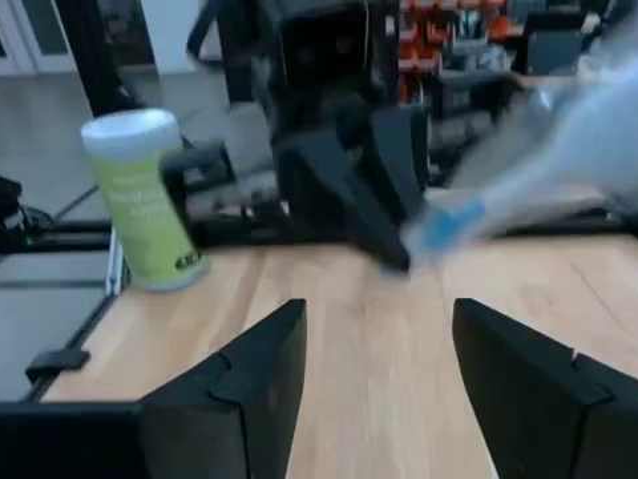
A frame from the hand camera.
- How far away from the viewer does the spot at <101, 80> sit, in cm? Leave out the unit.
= 53.6
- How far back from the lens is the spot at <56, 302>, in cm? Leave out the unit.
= 197.3
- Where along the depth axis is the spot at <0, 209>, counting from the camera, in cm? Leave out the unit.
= 66.0
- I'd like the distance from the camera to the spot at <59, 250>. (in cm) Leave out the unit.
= 68.3
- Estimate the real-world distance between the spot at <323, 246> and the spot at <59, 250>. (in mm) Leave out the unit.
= 416
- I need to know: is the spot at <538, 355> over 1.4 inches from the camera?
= yep
